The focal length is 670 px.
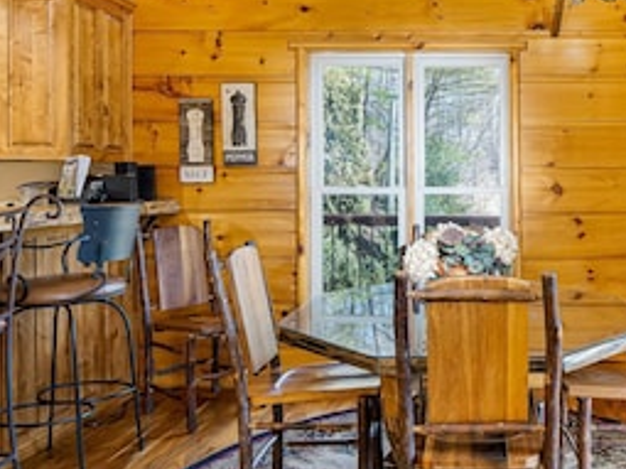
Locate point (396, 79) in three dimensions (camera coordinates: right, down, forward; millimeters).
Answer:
(549, -1001, 4278)

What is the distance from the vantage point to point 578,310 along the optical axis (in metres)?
2.61

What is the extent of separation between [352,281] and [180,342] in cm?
112

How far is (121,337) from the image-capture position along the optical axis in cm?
451

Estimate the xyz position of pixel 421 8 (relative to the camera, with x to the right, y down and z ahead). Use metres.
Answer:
(0.68, -1.43, 4.11)

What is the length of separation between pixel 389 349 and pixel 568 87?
2.52m

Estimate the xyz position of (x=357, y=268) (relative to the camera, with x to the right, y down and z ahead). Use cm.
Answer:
(32, 22, 448)

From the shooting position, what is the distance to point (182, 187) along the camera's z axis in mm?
4612

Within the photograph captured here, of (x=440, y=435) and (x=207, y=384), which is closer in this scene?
(x=440, y=435)

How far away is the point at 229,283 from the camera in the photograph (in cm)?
267

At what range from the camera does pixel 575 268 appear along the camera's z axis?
13.2 feet

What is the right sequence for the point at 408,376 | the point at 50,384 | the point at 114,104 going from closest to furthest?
the point at 408,376 < the point at 50,384 < the point at 114,104

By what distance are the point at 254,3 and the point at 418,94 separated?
1186 mm

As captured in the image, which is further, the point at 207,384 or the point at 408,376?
the point at 207,384

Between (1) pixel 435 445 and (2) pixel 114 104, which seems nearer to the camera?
(1) pixel 435 445

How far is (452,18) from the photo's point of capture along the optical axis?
407 cm

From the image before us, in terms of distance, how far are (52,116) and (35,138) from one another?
0.16m

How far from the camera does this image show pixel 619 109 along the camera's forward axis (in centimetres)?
387

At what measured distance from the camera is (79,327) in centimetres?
407

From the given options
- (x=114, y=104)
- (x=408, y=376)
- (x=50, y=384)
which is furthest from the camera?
(x=114, y=104)

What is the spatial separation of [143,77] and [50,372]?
1.86 meters

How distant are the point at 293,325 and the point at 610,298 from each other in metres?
1.37

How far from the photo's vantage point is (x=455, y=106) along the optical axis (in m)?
4.19
